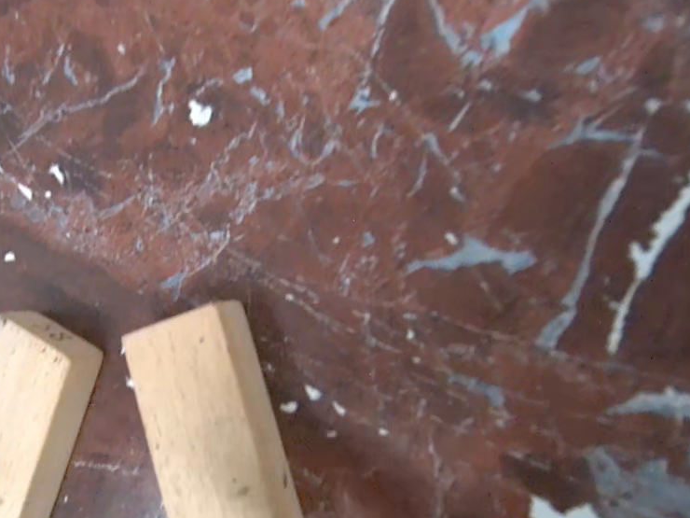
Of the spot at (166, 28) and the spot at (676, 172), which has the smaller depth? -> the spot at (676, 172)
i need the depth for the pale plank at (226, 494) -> ~0.125 metres
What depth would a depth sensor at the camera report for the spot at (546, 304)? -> ~0.129 metres
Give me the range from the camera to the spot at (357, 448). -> ~0.135 metres
